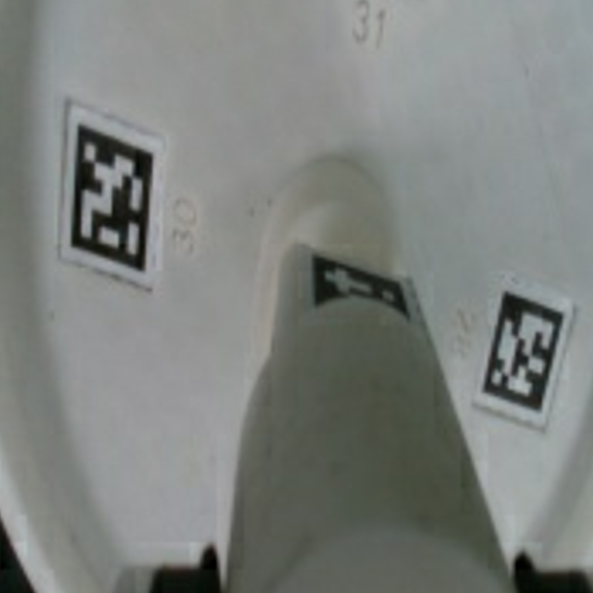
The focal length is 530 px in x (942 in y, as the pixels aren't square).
Question: Tell me the distance between the camera and the surface at [577, 59]. [millimetres] Reply in plain English.
Answer: 145 millimeters from the camera.

Question: 300 millimeters: is the surface at [499, 103] farther than that from the camera? Yes or no?
Answer: No

Question: the surface at [570, 499] further than 220 millimeters from cam
Yes or no?
Answer: No

Question: what depth is the surface at [157, 225] at
[millimetres] Reply in plain English.
Answer: Maybe 155 millimeters.

Question: What's the depth to the surface at [208, 150]? [millimetres] Reply in plain English.
Answer: Roughly 151 millimeters from the viewpoint.

Question: The surface at [564, 93]: more than 250 millimeters from the lens or not? Yes or no?
Answer: No

Question: How far off is the surface at [540, 32] from whoever took this picture? [millimetres] Reply in plain English.
Answer: Estimated at 143 millimeters.

Question: The surface at [564, 93] is how far from the surface at [157, 225]? [millimetres] Reply in plain English.
Answer: Straight line: 116 millimeters.

